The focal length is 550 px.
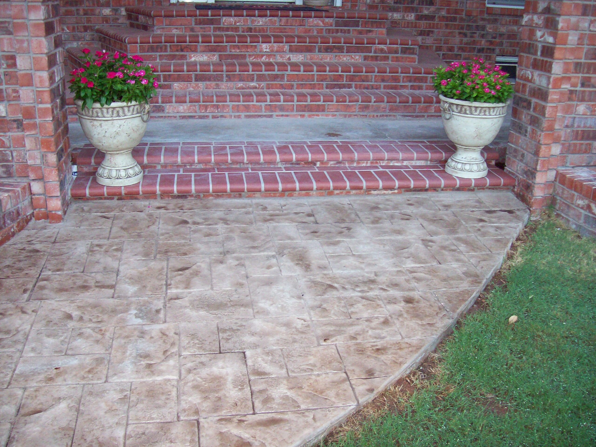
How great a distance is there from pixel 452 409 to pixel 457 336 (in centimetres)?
49

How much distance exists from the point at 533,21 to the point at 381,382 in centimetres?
295

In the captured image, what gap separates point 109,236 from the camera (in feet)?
11.3

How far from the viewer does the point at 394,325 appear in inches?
106

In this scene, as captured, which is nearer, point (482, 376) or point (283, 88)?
point (482, 376)

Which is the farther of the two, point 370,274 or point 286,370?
point 370,274

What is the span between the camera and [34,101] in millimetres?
3434

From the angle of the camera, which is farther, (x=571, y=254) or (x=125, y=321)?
(x=571, y=254)

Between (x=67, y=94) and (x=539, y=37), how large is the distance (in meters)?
4.36

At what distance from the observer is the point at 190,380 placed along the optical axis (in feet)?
7.45

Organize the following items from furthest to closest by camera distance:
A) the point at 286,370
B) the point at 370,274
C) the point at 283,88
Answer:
1. the point at 283,88
2. the point at 370,274
3. the point at 286,370

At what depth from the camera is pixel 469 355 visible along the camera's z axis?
8.15ft

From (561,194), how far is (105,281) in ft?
10.2

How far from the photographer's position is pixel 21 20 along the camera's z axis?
329 centimetres

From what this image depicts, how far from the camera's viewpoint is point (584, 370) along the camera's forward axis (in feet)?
7.86

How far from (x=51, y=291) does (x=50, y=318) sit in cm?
26

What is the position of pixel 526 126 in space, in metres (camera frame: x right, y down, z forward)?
(1.69, -0.72, 4.08)

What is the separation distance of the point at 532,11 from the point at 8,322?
384 centimetres

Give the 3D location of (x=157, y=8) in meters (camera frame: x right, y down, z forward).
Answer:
(-1.47, -2.24, 5.78)

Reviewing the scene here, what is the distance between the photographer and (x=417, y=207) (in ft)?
13.2

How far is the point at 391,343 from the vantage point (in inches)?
101

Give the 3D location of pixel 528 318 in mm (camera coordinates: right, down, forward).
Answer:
(1151, 473, 2768)

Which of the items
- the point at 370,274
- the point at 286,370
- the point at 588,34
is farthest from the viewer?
the point at 588,34
